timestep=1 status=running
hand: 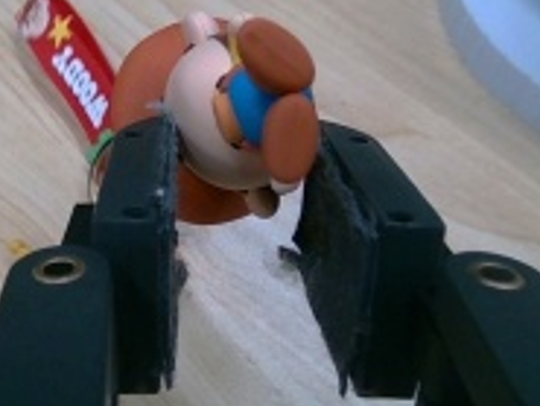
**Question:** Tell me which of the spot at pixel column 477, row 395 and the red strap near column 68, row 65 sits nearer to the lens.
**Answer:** The spot at pixel column 477, row 395.

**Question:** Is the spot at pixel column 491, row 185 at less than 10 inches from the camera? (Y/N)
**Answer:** Y.

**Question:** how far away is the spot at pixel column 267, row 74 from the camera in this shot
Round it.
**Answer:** 4 inches.

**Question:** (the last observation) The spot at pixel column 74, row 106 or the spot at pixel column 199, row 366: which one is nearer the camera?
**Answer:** The spot at pixel column 199, row 366.

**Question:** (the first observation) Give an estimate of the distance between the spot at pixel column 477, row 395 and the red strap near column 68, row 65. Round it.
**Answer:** 6 inches.

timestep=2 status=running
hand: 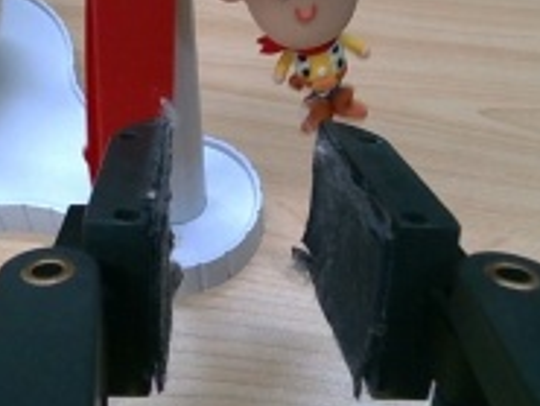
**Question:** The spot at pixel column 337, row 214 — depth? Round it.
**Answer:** 4 inches.

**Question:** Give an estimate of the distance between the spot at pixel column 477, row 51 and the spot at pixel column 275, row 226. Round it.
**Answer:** 5 inches.

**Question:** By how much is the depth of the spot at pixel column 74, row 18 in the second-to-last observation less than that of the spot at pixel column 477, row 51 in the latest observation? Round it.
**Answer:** 3 inches.

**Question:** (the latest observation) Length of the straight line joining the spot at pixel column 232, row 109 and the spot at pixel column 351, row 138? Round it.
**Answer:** 7 inches.

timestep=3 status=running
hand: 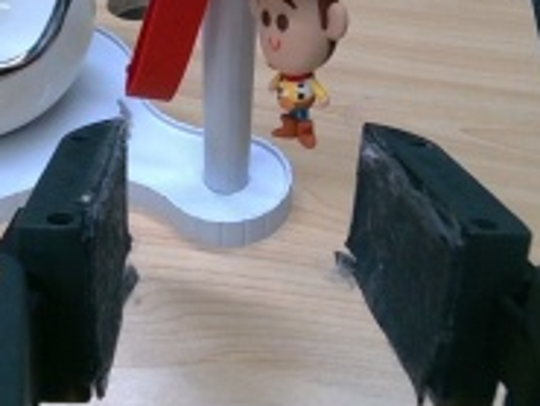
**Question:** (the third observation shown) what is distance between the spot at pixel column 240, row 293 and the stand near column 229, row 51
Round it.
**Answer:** 4 inches.

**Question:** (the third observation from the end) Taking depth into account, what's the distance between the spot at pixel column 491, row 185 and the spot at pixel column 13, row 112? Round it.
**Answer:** 6 inches.

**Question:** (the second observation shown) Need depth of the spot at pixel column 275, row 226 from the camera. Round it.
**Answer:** 9 inches.

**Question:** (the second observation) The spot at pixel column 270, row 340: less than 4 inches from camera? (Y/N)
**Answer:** N.

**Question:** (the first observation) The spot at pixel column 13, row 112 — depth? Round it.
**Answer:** 8 inches.

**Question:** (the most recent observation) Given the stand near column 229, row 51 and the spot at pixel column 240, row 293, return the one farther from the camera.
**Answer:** The spot at pixel column 240, row 293.

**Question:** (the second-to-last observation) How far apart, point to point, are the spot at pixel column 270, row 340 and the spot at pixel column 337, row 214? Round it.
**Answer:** 5 inches.

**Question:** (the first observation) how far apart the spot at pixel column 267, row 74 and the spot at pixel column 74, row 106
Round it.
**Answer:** 5 inches.

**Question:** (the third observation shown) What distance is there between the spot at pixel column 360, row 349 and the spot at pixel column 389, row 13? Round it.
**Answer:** 10 inches.

